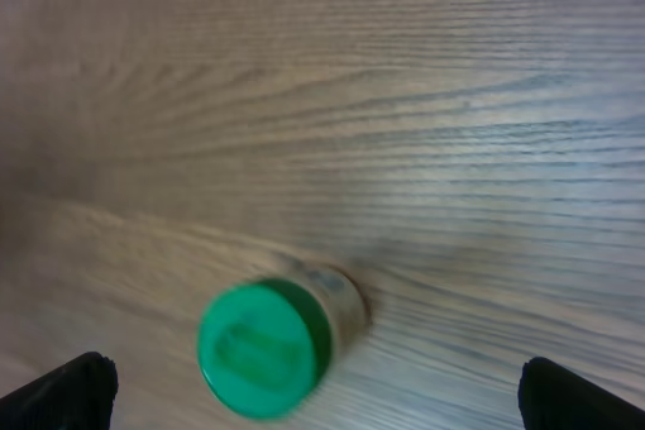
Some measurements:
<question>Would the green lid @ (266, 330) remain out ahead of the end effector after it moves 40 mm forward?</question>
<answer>yep</answer>
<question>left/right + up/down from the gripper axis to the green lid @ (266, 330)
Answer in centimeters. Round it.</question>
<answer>Go 3 cm left and 5 cm down.</answer>
